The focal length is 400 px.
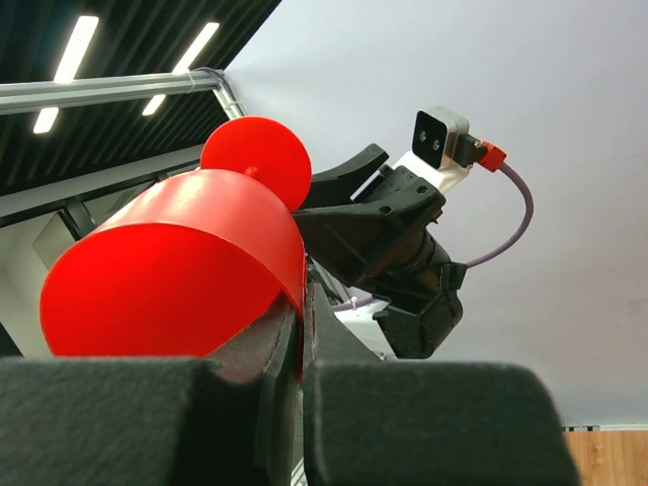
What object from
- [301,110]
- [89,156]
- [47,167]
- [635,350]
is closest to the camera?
[635,350]

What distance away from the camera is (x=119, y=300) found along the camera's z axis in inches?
4.70

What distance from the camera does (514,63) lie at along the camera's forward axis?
22.57 inches

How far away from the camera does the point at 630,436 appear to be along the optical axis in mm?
614

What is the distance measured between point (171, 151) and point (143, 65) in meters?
1.816

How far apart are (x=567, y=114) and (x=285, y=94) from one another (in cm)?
51.0

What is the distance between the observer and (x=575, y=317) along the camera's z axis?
0.669 meters

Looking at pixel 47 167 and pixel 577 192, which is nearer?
pixel 577 192

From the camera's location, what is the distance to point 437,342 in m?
0.401

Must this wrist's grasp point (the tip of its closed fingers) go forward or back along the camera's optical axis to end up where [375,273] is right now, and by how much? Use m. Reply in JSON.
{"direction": "forward", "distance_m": 0.164}

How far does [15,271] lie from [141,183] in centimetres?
147.9

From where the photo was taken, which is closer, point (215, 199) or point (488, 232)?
point (215, 199)

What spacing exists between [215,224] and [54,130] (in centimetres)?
357.9

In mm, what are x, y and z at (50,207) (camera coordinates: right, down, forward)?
(-2509, -308, 3611)

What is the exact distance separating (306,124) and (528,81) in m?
0.410

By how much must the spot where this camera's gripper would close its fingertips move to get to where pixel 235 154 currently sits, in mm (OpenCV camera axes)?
(-49, -75, 106)

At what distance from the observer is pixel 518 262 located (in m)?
0.686

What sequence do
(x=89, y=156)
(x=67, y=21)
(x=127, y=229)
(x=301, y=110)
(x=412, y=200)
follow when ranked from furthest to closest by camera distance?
(x=89, y=156), (x=67, y=21), (x=301, y=110), (x=412, y=200), (x=127, y=229)

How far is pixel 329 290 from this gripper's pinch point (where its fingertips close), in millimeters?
773

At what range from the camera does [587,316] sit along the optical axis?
0.658 m

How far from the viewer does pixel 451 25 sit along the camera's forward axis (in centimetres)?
59.8

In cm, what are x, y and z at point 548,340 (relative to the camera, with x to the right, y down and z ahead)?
(41.3, 18.3, 71.0)

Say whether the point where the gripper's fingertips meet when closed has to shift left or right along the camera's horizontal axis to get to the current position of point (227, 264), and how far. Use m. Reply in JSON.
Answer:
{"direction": "left", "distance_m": 0.022}

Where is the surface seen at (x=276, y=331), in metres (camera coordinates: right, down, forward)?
(-0.011, 0.022, 0.095)

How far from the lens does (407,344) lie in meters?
0.410

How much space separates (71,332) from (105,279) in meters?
0.024

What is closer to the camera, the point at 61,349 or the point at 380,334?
the point at 61,349
